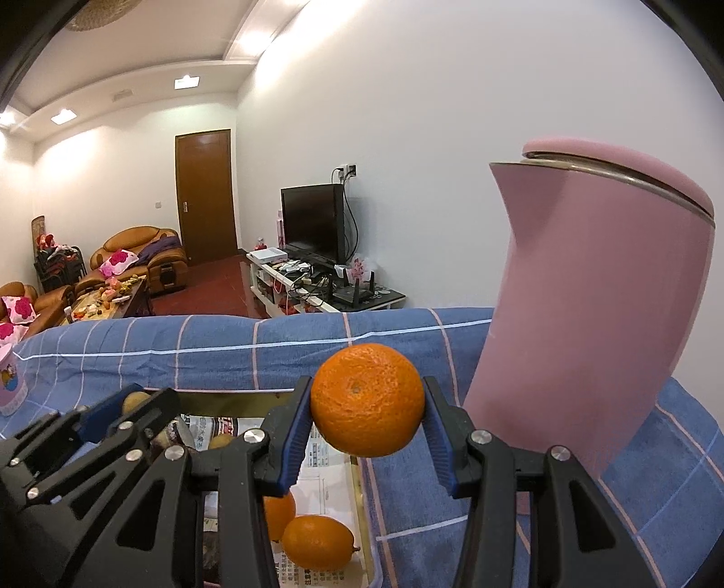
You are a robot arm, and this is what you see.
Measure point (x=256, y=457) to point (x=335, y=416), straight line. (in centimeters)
3.2 centimeters.
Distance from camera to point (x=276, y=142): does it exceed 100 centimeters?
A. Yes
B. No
A.
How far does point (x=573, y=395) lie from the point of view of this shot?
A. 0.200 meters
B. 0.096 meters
B.
